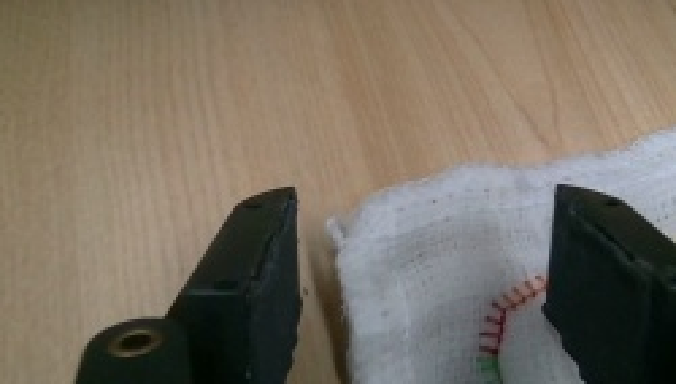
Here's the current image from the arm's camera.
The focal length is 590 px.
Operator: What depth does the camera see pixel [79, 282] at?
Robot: Approx. 118 mm.
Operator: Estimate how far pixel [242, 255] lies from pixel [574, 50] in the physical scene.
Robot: Approx. 108 mm.
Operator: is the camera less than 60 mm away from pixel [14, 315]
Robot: No.
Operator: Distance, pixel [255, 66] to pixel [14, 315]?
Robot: Approx. 73 mm.
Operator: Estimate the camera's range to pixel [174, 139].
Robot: Approx. 133 mm.
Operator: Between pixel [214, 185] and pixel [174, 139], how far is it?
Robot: Approx. 15 mm.
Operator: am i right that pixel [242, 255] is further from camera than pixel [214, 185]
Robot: No.
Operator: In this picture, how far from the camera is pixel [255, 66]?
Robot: Approx. 142 mm.
